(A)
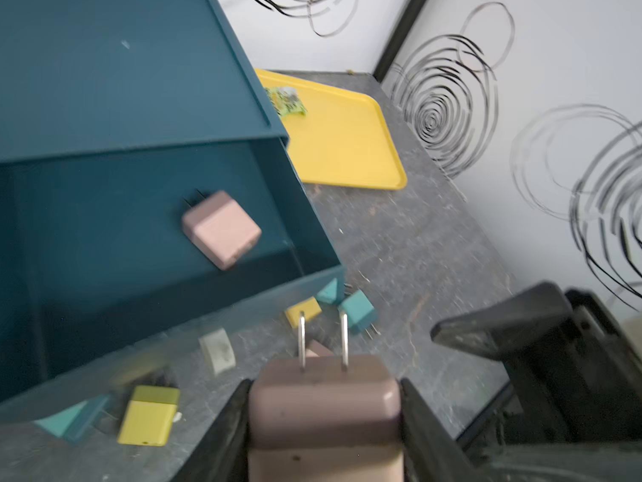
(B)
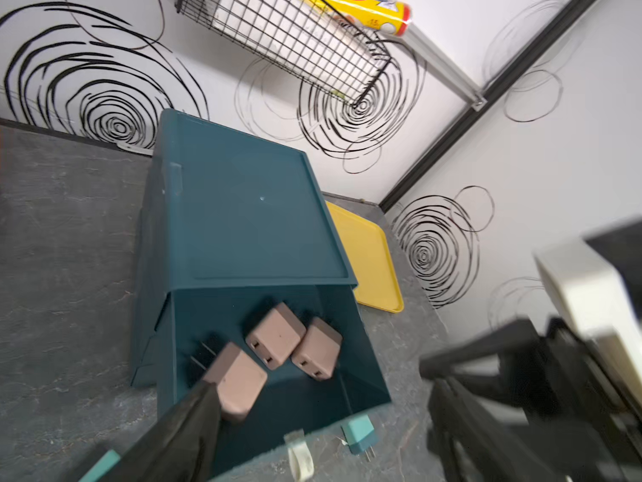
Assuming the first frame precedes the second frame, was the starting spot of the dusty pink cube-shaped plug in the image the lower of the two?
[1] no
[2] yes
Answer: 1
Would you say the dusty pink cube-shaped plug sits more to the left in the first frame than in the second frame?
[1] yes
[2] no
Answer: 1
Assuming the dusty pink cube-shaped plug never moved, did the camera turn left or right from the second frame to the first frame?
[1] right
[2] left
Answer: 1
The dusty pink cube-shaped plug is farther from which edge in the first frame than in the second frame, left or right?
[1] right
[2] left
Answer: 1
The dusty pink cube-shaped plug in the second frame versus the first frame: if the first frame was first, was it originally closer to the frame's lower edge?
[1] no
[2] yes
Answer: 1
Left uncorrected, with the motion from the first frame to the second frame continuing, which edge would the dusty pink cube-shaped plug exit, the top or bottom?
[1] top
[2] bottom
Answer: 2
